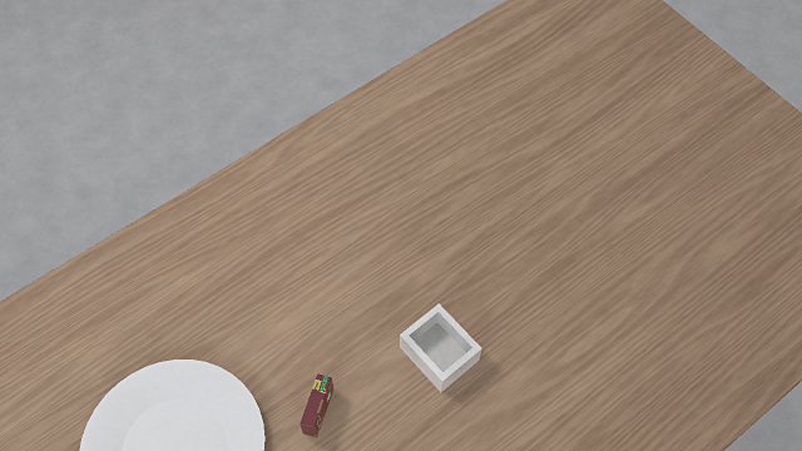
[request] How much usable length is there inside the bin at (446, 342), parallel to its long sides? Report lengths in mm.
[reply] 61 mm.
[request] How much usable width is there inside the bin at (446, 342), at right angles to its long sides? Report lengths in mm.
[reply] 47 mm.
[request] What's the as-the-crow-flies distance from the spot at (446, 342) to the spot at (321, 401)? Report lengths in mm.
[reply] 172 mm.
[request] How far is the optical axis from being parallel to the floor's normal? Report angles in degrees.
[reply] 29°.
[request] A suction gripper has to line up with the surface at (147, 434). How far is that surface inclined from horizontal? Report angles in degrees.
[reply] 0°.
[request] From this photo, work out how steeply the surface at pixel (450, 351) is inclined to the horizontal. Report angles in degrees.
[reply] 0°.
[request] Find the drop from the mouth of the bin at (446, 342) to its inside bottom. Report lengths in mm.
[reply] 32 mm.
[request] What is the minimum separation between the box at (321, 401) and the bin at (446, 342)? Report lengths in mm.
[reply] 95 mm.
